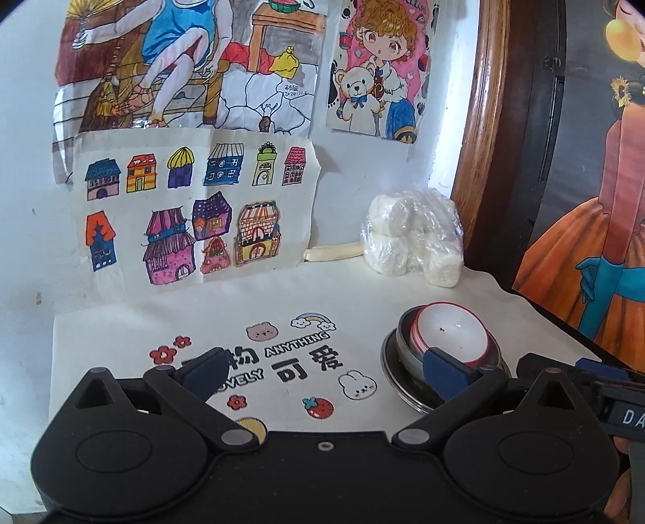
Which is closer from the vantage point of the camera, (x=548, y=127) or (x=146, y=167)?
(x=146, y=167)

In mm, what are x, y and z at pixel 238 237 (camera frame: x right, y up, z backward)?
(-132, 61, -445)

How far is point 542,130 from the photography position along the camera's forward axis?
0.58m

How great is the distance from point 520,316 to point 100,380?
0.59 meters

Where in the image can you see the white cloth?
(306,298)

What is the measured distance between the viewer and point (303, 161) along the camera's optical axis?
45.0 centimetres

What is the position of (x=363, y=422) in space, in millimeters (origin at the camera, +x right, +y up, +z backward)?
(37, -140, -267)

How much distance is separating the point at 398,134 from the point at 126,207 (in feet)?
1.65

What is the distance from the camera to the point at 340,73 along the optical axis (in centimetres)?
40.8

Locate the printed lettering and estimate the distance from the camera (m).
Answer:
(293, 366), 0.322 m

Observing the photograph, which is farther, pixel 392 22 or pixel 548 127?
pixel 548 127

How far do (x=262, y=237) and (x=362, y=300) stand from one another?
0.19m

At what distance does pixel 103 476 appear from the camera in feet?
0.12

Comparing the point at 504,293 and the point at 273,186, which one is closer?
the point at 273,186

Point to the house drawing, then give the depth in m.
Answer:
(213,216), 0.403 m

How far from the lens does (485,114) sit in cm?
51.0

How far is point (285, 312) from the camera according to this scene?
1.331 ft

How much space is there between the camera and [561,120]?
1.704 feet

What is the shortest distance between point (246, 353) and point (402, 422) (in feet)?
0.61

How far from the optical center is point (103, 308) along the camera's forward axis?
1.087ft
